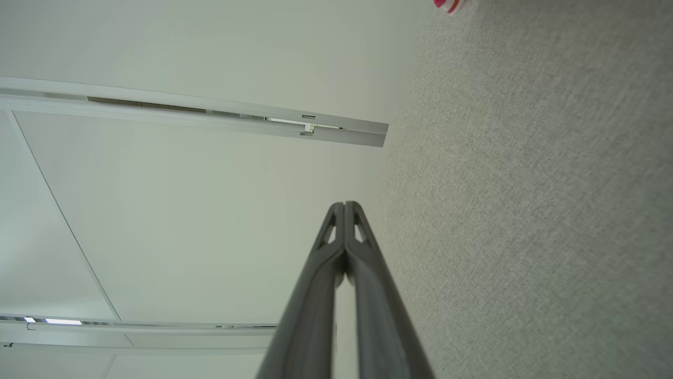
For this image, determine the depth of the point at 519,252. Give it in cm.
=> Measured from the camera, the point at 519,252 is 15.2 centimeters away.
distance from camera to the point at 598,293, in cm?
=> Relative to the camera, the point at 598,293 sits at a depth of 11.2 centimeters.
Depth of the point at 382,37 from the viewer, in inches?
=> The estimated depth of the point at 382,37 from the camera is 23.8 inches.
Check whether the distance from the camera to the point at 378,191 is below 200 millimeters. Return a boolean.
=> false
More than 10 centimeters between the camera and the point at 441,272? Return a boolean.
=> true
